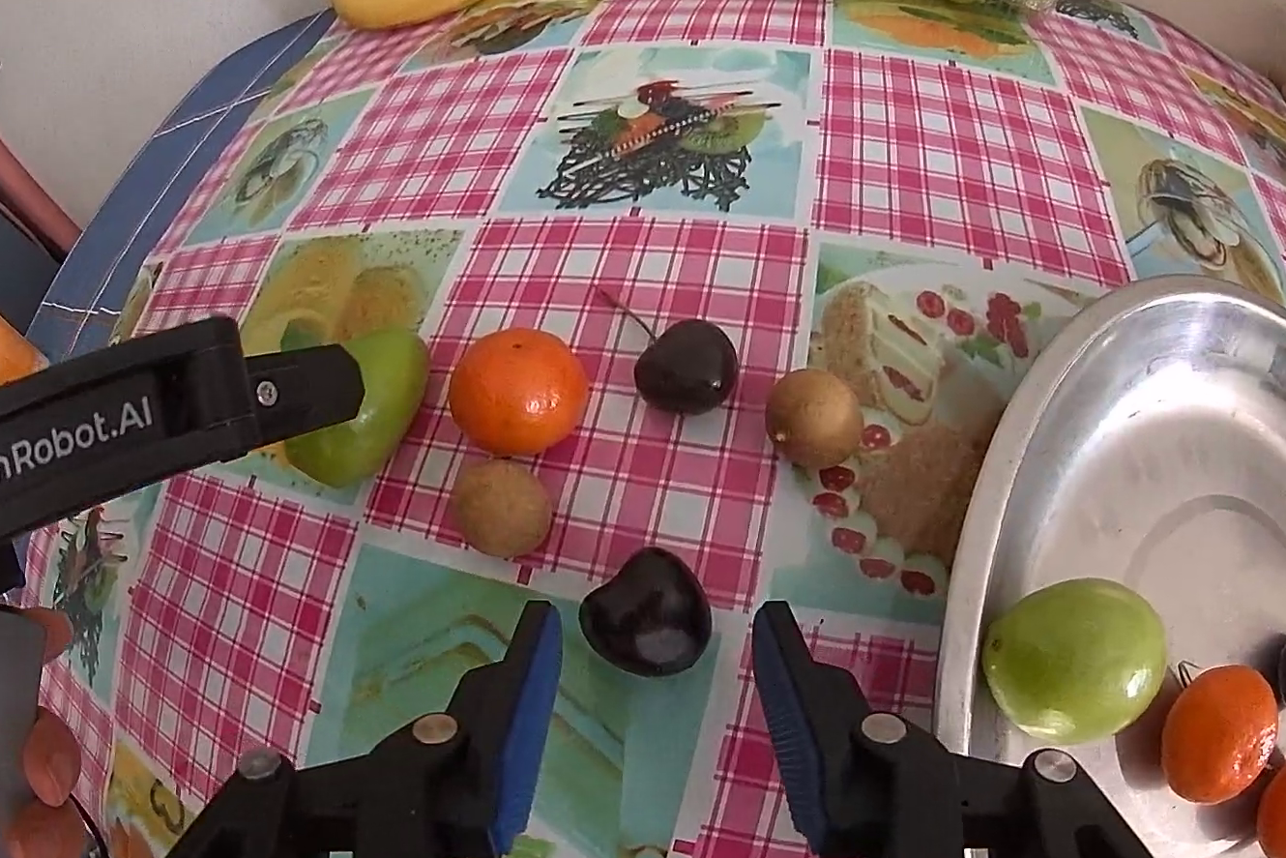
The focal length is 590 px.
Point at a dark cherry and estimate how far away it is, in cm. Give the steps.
Pixel: (645, 619)
Edges: (606, 659), (697, 579)
Apparent span = √((697 - 606)² + (659 - 579)²) = 121 px
Physical span ≈ 2.8 cm
Distance from the camera = focal length × physical span / apparent span = 590 × 2.8 / 121 = 13.7 cm
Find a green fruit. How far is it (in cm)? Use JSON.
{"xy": [1075, 663], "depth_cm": 9.3}
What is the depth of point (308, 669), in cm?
15.8
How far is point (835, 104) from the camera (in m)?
0.20
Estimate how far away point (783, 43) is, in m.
0.23
